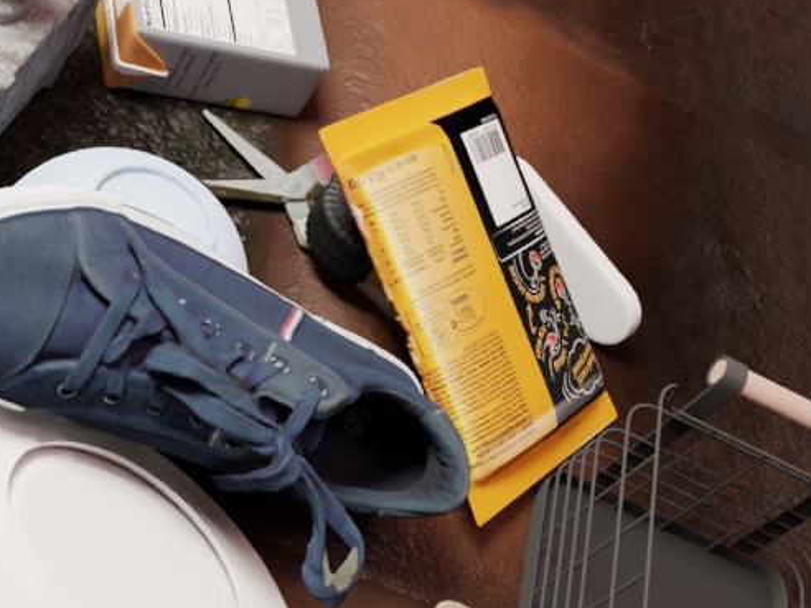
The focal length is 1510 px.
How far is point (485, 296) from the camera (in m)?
0.810
